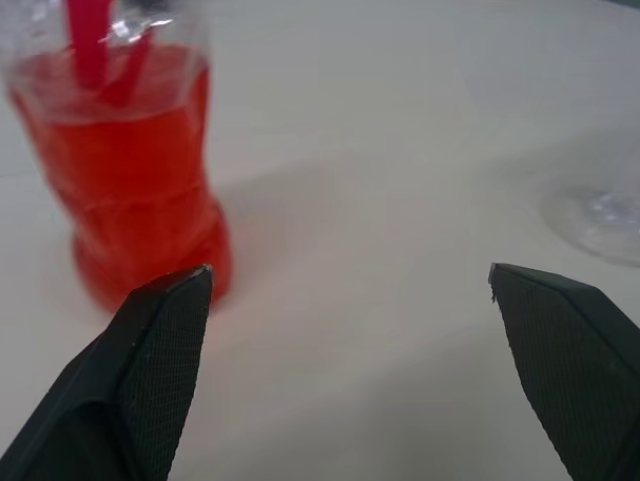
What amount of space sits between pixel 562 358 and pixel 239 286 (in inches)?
4.57

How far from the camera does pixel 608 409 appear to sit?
0.208 ft

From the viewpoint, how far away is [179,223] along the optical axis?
0.478ft

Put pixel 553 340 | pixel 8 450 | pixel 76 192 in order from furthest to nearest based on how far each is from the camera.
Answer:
pixel 76 192
pixel 553 340
pixel 8 450

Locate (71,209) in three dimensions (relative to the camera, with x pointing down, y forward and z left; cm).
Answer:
(-1.0, 13.4, 8.1)

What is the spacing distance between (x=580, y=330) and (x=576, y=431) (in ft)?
0.06

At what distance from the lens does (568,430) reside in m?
0.07

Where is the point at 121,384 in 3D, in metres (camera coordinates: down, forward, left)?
(0.021, 0.058, 0.028)

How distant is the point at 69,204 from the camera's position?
5.21 inches

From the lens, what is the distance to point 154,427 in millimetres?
66

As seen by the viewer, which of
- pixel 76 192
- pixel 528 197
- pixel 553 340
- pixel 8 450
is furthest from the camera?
pixel 528 197

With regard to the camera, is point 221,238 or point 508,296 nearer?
point 508,296

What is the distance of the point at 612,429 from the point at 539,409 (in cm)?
1.8

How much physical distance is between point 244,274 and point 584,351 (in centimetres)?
12.4

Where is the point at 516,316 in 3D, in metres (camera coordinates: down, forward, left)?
(0.017, 0.090, -0.043)

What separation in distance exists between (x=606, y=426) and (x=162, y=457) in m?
0.07

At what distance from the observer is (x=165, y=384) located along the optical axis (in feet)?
0.23

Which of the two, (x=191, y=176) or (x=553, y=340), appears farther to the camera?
(x=191, y=176)

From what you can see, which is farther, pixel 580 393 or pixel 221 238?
pixel 221 238

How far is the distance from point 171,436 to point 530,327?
7.2cm

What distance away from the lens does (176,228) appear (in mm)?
145

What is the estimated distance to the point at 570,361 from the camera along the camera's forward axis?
0.236 ft

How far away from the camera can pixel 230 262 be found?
0.17 metres
